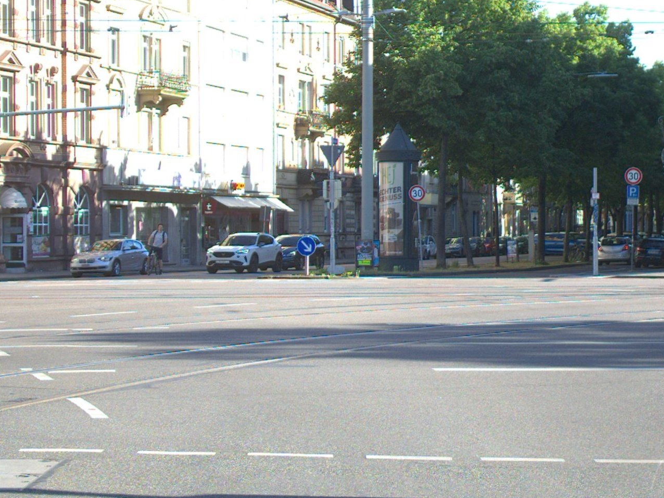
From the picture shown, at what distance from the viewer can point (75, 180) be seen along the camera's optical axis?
73.1 meters

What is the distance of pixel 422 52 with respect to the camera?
6728 cm

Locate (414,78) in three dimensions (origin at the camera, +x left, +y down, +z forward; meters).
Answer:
(-3.13, -6.46, 67.62)

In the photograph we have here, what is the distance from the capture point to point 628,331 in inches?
886

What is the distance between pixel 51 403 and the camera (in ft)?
45.1

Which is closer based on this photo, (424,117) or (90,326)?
(90,326)

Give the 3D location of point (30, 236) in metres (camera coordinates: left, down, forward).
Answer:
(11.84, -0.49, 70.11)

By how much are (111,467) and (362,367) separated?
695cm

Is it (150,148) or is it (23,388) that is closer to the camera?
(23,388)

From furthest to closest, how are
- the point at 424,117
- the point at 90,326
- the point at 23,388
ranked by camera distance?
the point at 424,117 > the point at 90,326 > the point at 23,388

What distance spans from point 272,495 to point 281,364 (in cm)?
806

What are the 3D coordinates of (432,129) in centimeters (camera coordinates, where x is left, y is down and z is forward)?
(-398, -469, 7038)

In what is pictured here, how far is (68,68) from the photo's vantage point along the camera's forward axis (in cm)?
7262

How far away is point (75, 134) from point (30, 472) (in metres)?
64.1

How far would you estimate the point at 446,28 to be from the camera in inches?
2606

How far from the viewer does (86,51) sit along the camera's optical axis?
73886 mm

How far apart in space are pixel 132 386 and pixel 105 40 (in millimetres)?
61891

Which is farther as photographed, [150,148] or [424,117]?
[150,148]

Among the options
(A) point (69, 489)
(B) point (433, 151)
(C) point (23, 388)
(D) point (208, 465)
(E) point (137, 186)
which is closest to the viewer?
(A) point (69, 489)

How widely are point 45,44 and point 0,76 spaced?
3.99m

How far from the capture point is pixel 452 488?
989 centimetres

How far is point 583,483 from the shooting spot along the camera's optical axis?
1007 centimetres

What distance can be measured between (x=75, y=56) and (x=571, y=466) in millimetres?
64345
